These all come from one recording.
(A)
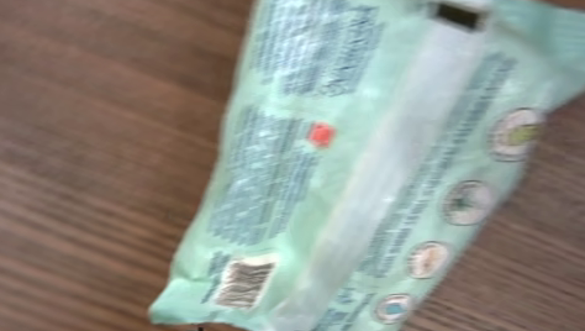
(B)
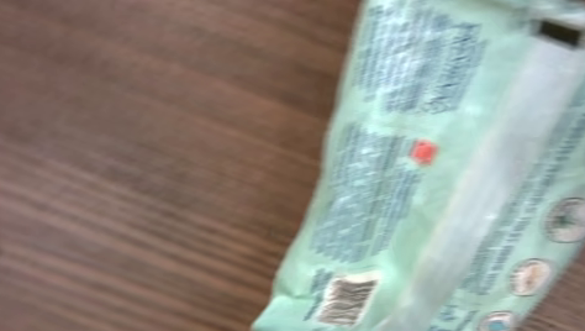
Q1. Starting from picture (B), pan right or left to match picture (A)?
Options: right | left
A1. right

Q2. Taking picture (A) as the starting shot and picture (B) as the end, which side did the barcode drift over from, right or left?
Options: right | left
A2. left

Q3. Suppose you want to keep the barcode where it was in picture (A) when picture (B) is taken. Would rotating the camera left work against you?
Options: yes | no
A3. yes

